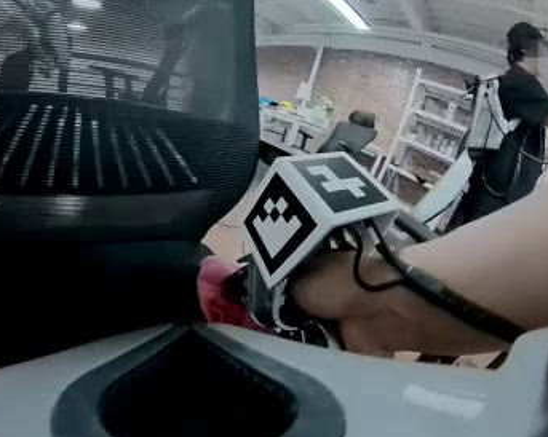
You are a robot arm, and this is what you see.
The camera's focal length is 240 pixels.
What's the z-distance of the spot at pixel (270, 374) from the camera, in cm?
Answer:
around 7.2cm
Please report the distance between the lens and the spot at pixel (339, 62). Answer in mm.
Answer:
around 4325mm
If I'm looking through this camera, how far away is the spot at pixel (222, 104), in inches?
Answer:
around 12.0in
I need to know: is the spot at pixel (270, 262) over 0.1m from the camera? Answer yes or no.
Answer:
yes
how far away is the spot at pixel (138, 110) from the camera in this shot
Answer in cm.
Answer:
around 24.0cm
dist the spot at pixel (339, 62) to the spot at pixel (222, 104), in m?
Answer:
around 5.077m
